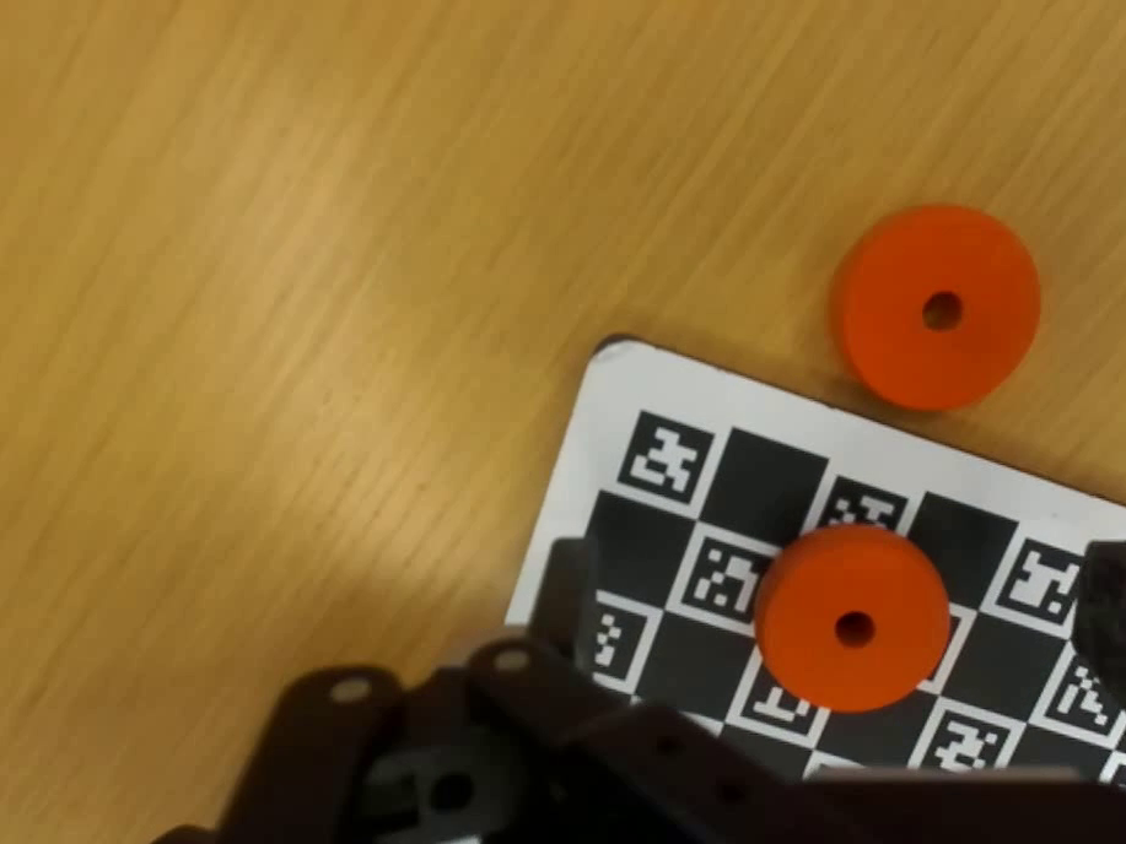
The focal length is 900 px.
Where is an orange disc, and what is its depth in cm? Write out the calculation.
Position in the image: (937, 277)
Opposite edges: (834, 307), (1039, 307)
Apparent size = 1039 - 834 = 205 px
Real size ~ 3.6 cm
Depth = focal length * real size / apparent size = 900 * 3.6 / 205 = 15.8 cm
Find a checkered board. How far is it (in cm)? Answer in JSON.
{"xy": [712, 464], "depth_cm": 17.3}
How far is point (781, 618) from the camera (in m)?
0.171
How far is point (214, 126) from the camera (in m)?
0.160
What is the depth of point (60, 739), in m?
0.202
